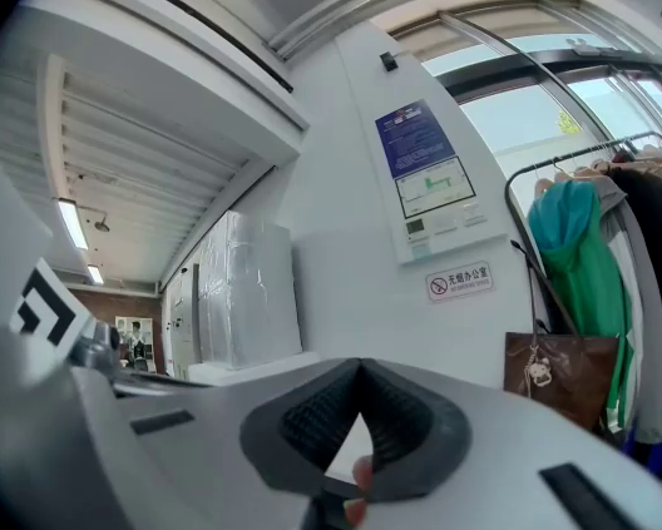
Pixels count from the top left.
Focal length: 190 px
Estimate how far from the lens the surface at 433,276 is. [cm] 66.8
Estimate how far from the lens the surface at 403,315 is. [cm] 71.5
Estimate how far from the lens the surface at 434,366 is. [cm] 60.1
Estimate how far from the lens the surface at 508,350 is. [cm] 43.6
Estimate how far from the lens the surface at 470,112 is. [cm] 92.9
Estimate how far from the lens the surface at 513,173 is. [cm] 47.3
